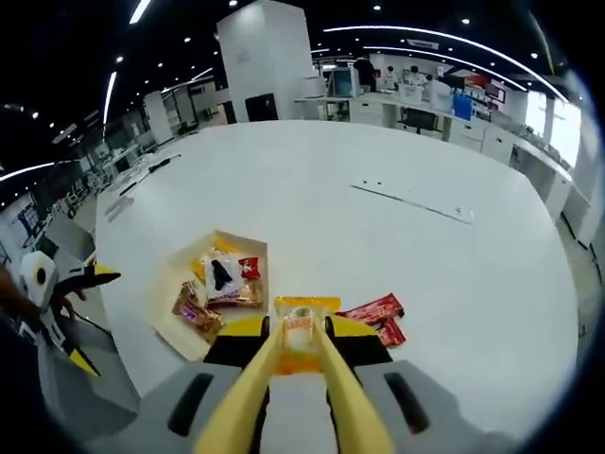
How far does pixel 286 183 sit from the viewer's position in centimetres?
48.3

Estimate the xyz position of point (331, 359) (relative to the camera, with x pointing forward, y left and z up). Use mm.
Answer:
(63, -12, -49)

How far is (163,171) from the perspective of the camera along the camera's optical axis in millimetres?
795

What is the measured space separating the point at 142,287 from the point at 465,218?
0.673 meters

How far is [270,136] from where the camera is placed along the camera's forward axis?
2.781 ft

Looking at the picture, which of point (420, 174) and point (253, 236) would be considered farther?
point (420, 174)

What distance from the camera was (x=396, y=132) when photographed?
74.8cm

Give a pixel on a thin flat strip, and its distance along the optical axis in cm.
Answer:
[416,200], 37.4 cm

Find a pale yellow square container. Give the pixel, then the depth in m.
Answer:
(163, 305), 0.244 m

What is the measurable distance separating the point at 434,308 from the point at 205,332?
300 millimetres

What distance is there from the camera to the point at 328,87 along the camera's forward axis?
2.052 m

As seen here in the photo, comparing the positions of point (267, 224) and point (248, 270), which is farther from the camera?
point (267, 224)

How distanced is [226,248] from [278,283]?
0.365ft

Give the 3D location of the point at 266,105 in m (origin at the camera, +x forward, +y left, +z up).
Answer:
(2.341, 0.454, 1.713)

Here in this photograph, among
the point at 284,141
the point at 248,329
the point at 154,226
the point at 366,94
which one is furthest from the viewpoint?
the point at 366,94

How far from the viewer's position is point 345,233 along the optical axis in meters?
0.335

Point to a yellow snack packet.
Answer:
(304, 326)

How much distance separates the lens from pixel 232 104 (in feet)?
9.386

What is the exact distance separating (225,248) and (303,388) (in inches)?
9.64

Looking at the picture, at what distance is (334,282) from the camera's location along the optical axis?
268mm
